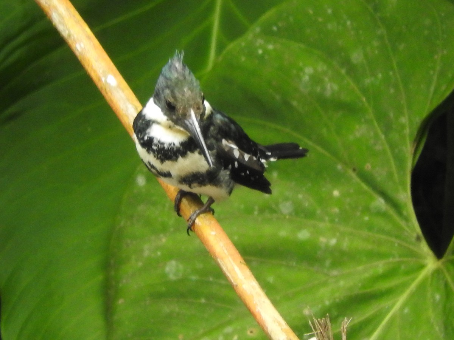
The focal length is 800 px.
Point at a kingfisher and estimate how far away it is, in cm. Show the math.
Position in the image: (199, 142)
Endpoints: (147, 102), (270, 193)
Apparent size = √((270 − 147)² + (193 − 102)²) = 153 px
True size ≈ 10.0 cm
Depth = focal length × true size ÷ apparent size = 800 × 10.0 ÷ 153 = 52.3 cm
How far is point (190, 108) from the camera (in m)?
0.491
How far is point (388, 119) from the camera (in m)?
0.561
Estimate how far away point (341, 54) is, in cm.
56.2
